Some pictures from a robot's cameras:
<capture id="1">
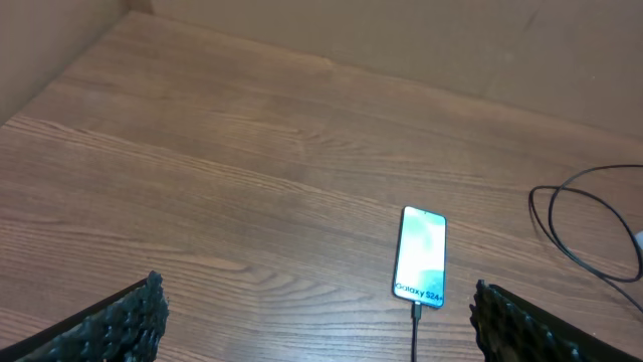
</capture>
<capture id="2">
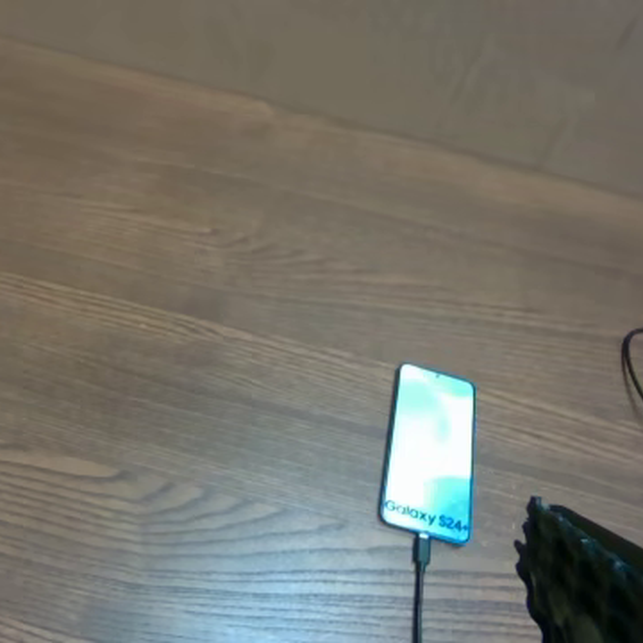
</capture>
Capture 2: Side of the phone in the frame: right.
